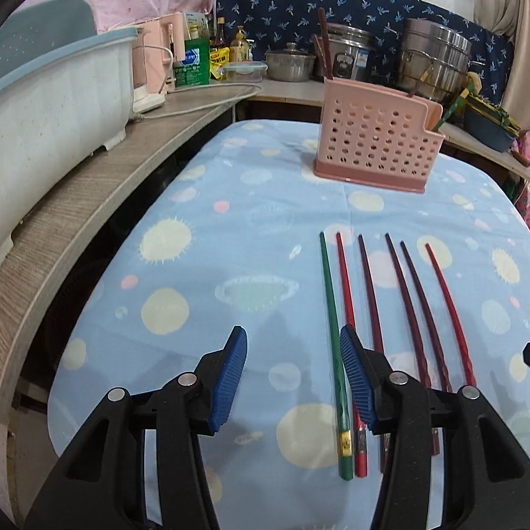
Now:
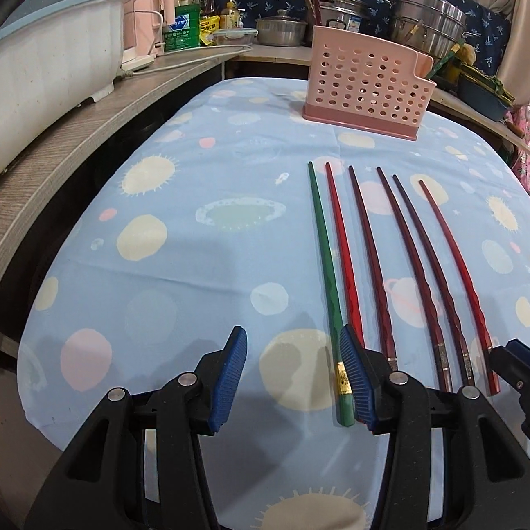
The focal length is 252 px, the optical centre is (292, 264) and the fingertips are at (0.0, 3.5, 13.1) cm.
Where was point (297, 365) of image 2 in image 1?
[306, 433]
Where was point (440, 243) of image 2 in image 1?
[441, 310]
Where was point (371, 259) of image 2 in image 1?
[375, 335]
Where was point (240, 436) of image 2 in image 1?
[252, 484]
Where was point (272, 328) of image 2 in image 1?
[287, 402]
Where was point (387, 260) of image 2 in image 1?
[390, 335]
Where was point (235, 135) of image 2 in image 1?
[248, 197]
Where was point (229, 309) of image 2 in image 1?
[249, 386]
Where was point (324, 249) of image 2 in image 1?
[333, 329]
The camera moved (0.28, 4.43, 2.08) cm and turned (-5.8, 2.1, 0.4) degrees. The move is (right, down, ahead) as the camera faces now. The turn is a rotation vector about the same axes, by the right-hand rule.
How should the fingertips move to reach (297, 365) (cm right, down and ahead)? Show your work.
Same point in image 1: (306, 433)
Lens distortion: too large to triangulate
Depth by eye ≈ 14.0 cm
Right of the camera ≈ 0.3 cm
Down from the camera ≈ 5.9 cm
From the fingertips = (right, down, depth) - fingertips = (0.3, 5.9, 14.0) - (0.0, 3.5, 13.1) = (0.3, 2.4, 0.9) cm
Is that point where the fingertips would close? no
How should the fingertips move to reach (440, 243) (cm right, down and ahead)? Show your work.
Same point in image 1: (441, 310)
Lens distortion: too large to triangulate
Depth by eye ≈ 20.7 cm
Right of the camera ≈ 13.9 cm
Down from the camera ≈ -2.0 cm
From the fingertips = (right, down, depth) - fingertips = (13.9, -2.0, 20.7) - (0.0, 3.5, 13.1) = (13.9, -5.5, 7.6) cm
Is that point where the fingertips would close? no
